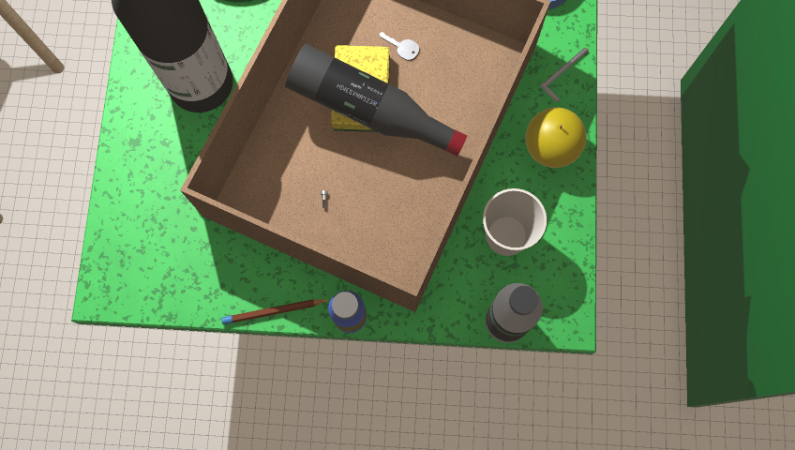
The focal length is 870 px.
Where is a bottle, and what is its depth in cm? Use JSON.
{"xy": [514, 312], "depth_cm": 94.8}
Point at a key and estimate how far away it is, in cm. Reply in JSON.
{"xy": [403, 47], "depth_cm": 117.7}
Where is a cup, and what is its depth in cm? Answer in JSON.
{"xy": [514, 221], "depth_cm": 111.8}
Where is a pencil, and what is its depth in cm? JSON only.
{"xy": [271, 311], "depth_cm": 108.7}
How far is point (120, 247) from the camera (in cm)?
111.8
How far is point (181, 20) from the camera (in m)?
0.943
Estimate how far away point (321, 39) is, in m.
1.184
